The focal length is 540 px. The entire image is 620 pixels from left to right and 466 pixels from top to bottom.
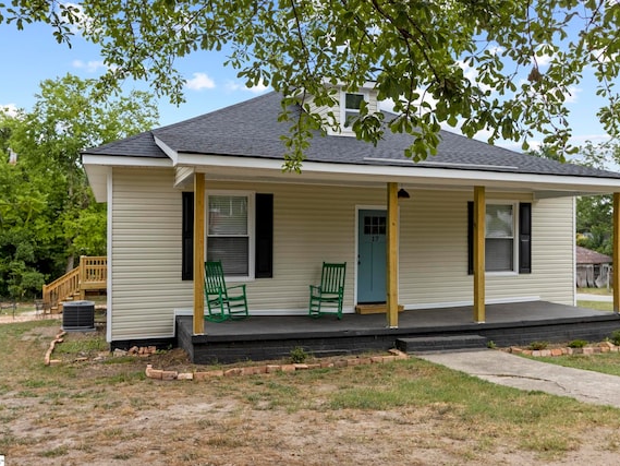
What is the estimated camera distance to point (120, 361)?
7629mm

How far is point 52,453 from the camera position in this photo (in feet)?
12.6

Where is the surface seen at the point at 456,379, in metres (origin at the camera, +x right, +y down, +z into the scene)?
(1.64, 1.64, 6.01)

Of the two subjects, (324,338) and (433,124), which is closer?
(433,124)

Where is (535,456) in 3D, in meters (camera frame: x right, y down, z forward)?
(1.56, 1.54, 3.69)

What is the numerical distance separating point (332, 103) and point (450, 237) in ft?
21.4

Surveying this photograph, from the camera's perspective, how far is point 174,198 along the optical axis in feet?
28.0

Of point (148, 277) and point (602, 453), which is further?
point (148, 277)

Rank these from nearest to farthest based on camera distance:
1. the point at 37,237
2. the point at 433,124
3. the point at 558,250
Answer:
1. the point at 433,124
2. the point at 558,250
3. the point at 37,237

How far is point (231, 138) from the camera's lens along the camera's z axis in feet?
27.4

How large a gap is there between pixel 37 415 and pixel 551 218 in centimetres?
989

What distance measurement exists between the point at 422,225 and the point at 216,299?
13.3ft

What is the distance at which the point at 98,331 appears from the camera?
35.8 feet

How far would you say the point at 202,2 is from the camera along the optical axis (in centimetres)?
542

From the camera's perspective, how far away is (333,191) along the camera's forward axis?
30.8 feet

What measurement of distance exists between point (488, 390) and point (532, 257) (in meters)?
6.10

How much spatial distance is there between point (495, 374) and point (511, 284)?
480 cm

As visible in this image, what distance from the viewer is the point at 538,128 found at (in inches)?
175

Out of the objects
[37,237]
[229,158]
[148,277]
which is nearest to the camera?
[229,158]

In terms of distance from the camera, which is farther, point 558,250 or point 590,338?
point 558,250

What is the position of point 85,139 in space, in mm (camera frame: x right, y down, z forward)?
(-8433, -3522, 20420)

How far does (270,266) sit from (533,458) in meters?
5.81

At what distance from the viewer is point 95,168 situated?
26.8ft
